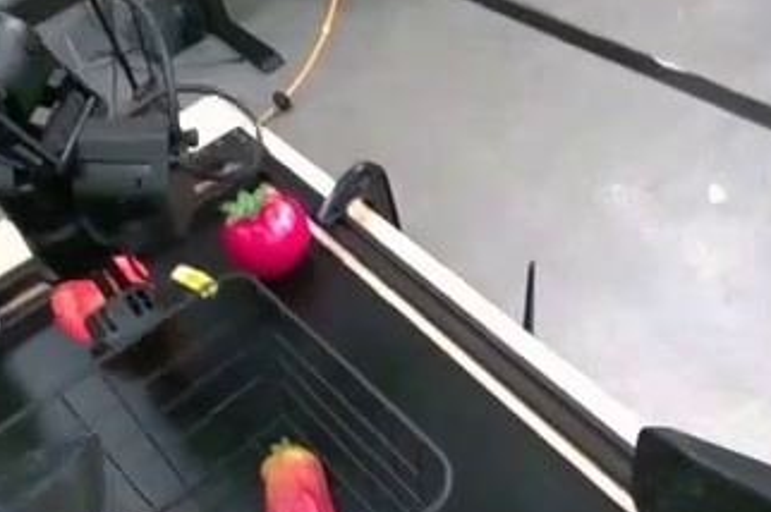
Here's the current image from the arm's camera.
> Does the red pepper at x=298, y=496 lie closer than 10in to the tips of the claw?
No.
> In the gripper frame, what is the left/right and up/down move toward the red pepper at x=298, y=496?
0.7in left, then 8.5in down.
